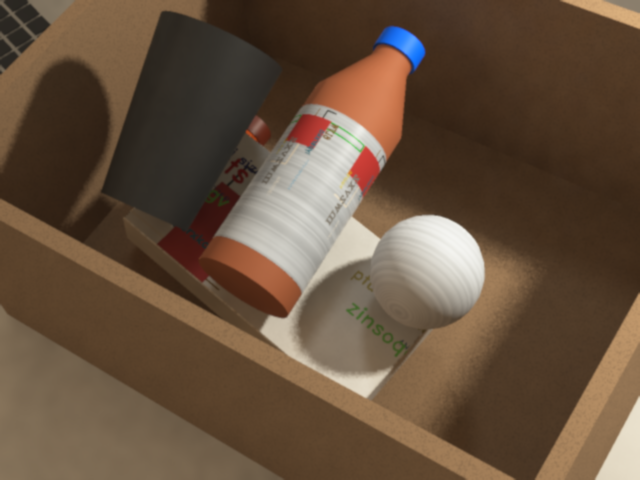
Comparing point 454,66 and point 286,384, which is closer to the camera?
point 286,384

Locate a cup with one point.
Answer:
(186,117)

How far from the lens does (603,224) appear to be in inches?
29.67

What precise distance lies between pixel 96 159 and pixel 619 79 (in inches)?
13.97

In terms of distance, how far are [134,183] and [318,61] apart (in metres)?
0.265

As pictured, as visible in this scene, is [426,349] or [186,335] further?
[426,349]

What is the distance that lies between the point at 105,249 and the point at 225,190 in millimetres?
140

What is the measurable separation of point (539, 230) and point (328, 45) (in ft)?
0.692

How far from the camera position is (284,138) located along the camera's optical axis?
64.1 centimetres

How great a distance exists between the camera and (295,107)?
0.839 meters

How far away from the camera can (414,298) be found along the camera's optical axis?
60.8 centimetres

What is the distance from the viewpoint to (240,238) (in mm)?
608

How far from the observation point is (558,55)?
0.683 meters

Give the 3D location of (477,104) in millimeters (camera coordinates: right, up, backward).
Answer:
(111, 96, -768)

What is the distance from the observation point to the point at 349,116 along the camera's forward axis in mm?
632

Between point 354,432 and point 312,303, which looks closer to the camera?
point 354,432

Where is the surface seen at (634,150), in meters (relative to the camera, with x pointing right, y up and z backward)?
(0.206, 0.059, -0.711)

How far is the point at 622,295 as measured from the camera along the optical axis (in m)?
0.722
